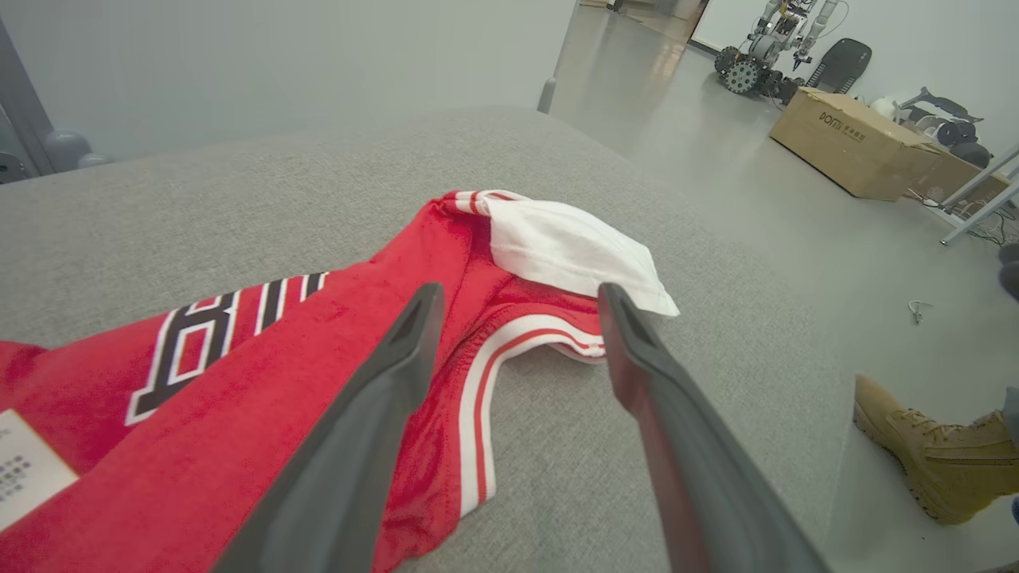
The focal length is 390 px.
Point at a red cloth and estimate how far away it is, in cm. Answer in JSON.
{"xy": [263, 358], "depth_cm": 14.2}
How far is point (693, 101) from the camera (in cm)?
229.7
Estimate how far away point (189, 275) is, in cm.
19.3
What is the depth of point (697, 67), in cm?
307.4
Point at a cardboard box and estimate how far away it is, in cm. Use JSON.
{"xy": [860, 142], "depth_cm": 169.2}
